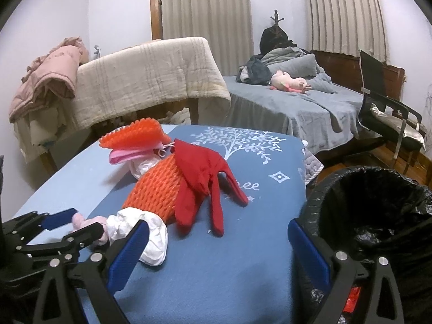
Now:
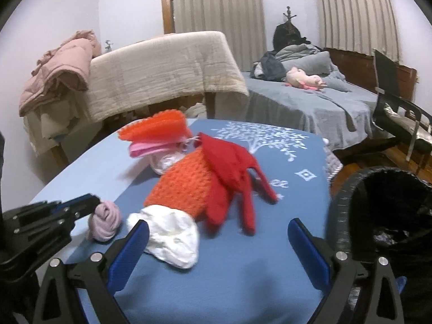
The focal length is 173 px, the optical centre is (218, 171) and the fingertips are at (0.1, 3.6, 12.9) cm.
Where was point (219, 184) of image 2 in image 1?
[187, 188]
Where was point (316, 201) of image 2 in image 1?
[289, 202]
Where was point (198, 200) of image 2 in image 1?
[169, 204]
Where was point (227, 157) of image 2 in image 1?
[197, 162]
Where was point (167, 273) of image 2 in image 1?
[141, 271]
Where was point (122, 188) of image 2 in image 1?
[104, 193]
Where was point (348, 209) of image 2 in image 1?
[320, 210]
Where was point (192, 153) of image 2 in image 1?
[165, 159]
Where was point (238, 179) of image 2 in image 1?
[205, 183]
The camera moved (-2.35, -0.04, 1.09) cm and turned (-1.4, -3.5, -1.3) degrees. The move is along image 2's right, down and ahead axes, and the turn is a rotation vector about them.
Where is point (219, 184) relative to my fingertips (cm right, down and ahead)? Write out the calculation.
In image 1: (187, 188)
Lens distortion: small
Corrected for the turn = (187, 188) rotated by (1.4, 3.5, 1.3) degrees = (198, 183)
Disparity in x = 198 - 219 = -21 px
Pixels from centre = 198 - 218 = -20 px
Depth = (focal length · move right - pixels from centre · move ahead) / disparity = (173 · (-2.35) - (-20) · 1.09) / (-21) = (-406.55 - (-21.8)) / (-21) = -384.75 / (-21) = 18.3 cm
Right of the camera = (x - centre x) · depth / focal length = (219 - 218) · 18.3 / 173 = 0.1 cm
Down from the camera = (y - centre y) · depth / focal length = (184 - 171) · 18.3 / 173 = 1.4 cm
From the fingertips = (right, down, depth) - fingertips = (0.1, 1.4, 18.3) - (0.1, 3.6, 12.9) = (0.0, -2.2, 5.4) cm
Would closing now pinch that exact spot? no
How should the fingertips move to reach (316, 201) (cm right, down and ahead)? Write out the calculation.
In image 1: (289, 202)
Lens distortion: too large to triangulate
Estimated depth ≈ 19.8 cm
Right of the camera ≈ 12.8 cm
Down from the camera ≈ 4.0 cm
From the fingertips = (right, down, depth) - fingertips = (12.8, 4.0, 19.8) - (0.1, 3.6, 12.9) = (12.7, 0.4, 6.9) cm
Would closing now pinch that exact spot? no
